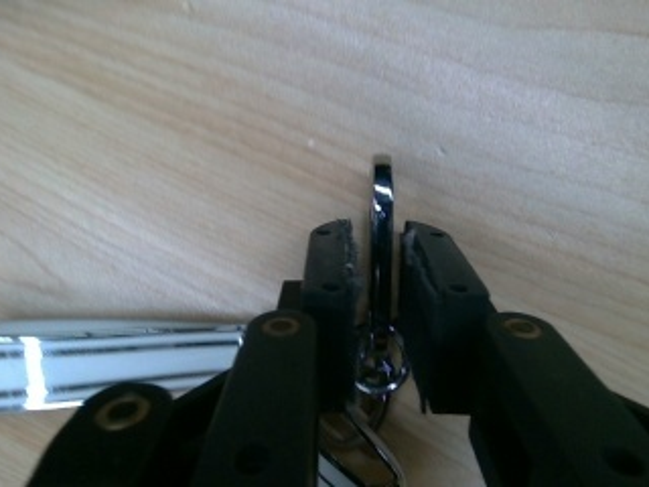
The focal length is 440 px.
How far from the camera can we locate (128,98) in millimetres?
114

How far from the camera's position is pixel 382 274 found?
9.0 cm

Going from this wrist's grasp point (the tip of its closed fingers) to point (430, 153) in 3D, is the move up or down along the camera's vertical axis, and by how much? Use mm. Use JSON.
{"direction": "up", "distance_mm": 29}

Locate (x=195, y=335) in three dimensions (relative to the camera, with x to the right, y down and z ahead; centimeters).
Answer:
(-2.9, 2.1, 10.2)

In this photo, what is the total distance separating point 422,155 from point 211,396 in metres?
0.074

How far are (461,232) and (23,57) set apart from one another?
12.1 cm

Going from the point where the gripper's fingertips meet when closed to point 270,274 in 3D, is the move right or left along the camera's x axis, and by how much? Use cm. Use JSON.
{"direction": "left", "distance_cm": 2.6}

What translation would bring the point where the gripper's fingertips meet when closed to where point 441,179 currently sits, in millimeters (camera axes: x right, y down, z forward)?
(16, -22, -4)

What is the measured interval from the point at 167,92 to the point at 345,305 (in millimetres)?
77

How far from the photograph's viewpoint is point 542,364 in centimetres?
6.2

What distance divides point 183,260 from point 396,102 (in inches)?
2.64

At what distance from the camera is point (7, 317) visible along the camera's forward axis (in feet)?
0.390

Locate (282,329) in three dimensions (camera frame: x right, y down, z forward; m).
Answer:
(-0.007, 0.014, 0.071)

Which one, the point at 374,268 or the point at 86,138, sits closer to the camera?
the point at 374,268

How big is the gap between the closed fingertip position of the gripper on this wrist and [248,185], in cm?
3.8

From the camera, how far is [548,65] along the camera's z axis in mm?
105

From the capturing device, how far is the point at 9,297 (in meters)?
0.119

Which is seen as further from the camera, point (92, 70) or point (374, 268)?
point (92, 70)

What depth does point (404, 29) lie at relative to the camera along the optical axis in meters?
0.108

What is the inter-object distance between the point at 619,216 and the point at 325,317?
80mm

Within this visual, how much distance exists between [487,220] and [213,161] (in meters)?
0.070

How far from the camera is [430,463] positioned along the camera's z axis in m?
0.110

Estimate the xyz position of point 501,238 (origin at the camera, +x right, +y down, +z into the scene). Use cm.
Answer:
(4.4, -0.1, 10.7)

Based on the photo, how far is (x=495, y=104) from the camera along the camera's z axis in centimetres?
10.7

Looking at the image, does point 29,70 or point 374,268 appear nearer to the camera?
point 374,268
